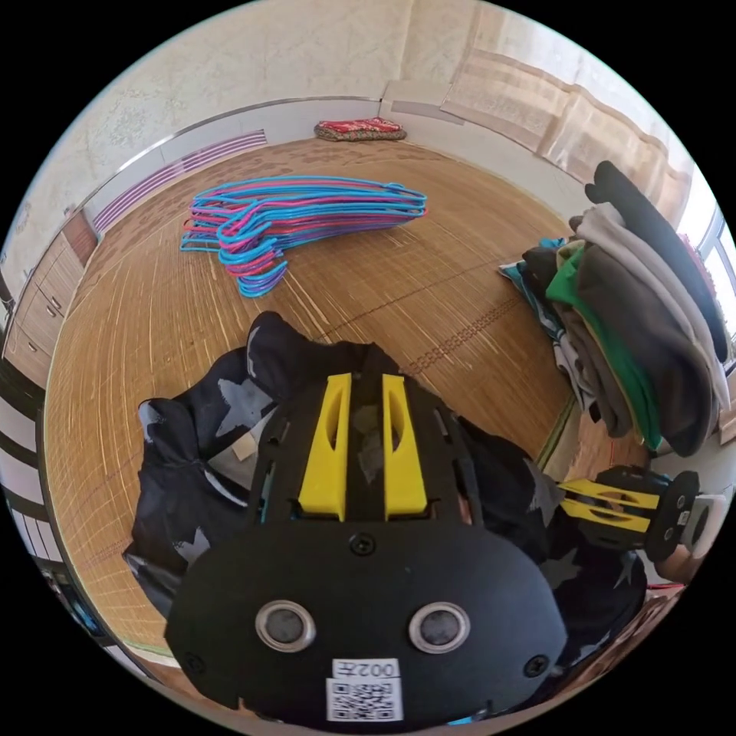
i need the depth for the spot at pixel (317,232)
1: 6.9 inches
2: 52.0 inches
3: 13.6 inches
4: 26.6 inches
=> 3
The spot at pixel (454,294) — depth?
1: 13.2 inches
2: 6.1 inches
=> 1
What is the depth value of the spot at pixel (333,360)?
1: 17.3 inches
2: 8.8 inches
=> 2
